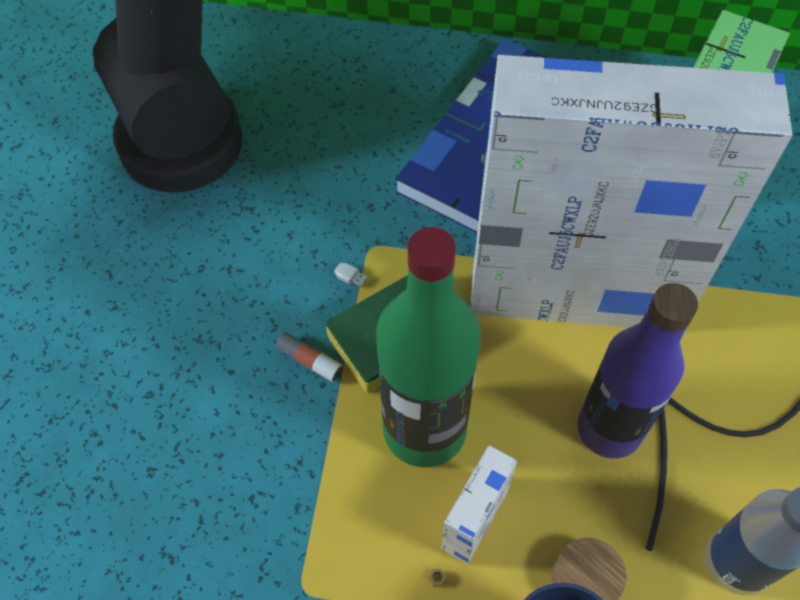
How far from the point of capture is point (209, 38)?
1.06 metres

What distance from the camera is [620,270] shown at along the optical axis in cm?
78.1

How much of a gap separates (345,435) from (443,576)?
0.15m

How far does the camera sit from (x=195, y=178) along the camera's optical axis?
3.071ft

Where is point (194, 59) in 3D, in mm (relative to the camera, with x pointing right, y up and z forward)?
(-194, 227, 854)

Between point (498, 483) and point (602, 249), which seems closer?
point (498, 483)

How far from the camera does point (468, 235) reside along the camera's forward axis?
92.3cm

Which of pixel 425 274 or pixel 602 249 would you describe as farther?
pixel 602 249

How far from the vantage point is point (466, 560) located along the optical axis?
75.1cm

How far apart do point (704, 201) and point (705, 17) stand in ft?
1.56

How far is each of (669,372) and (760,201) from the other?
35.7 cm

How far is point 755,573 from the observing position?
0.69m

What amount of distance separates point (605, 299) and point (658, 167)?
19.5cm

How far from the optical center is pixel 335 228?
3.048ft

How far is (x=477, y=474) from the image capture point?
0.71 m

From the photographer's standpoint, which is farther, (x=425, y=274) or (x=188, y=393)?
(x=188, y=393)

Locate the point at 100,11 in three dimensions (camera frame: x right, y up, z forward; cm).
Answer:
(-35.9, 34.6, 108.6)

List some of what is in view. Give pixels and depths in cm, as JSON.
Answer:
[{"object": "battery", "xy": [309, 356], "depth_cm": 83.7}, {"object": "cylinder", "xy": [591, 567], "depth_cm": 73.2}]
